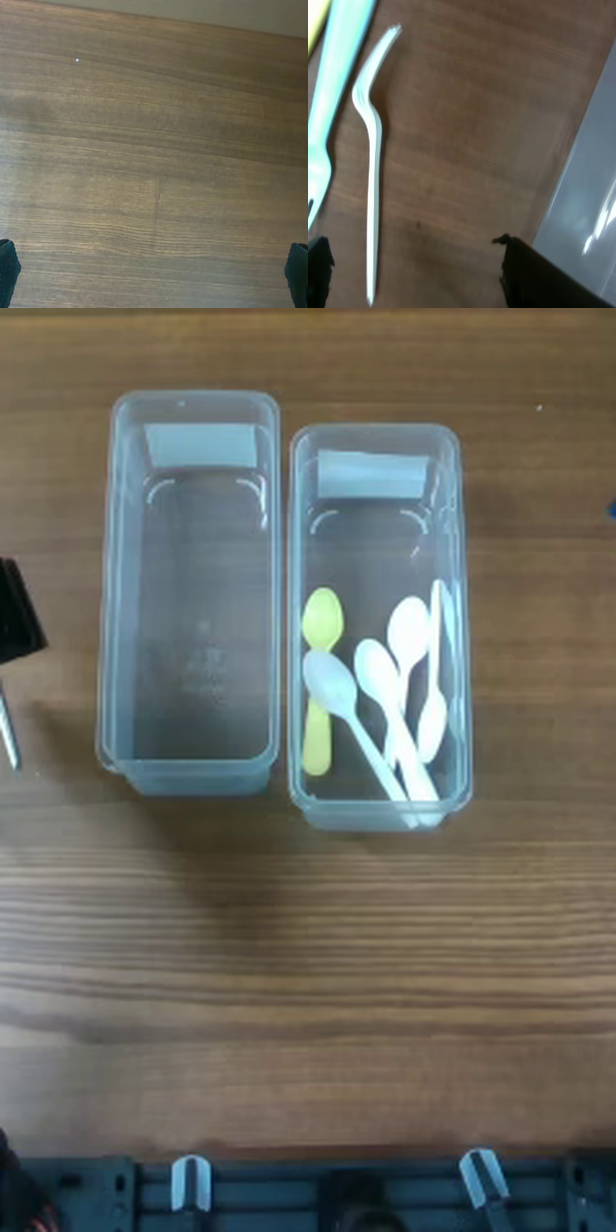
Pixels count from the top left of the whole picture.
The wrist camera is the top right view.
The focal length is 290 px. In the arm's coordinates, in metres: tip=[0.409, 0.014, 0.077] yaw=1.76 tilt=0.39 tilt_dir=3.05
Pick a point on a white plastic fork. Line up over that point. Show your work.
White plastic fork: pixel (372, 166)
Going straight down, the gripper lands at: (401, 189)
Offset right in the image: about -0.018 m
Offset up in the image: about 0.015 m
Image right, in the arm's axes = (cos(yaw), sin(yaw)) = (cos(1.76), sin(1.76)) = (-0.188, 0.982)
Image up, in the arm's axes = (-sin(yaw), cos(yaw)) = (-0.982, -0.188)
Move = offset right * image right + offset up * image up = -0.018 * (-0.188, 0.982) + 0.015 * (-0.982, -0.188) = (-0.011, -0.020) m
Target = tip + move = (0.409, 0.014) + (-0.011, -0.020) = (0.398, -0.006) m
Distance to move = sqrt((-0.011)^2 + (-0.020)^2) = 0.023 m
Already lined up (within 0.02 m)? 0.023 >= 0.02, so no
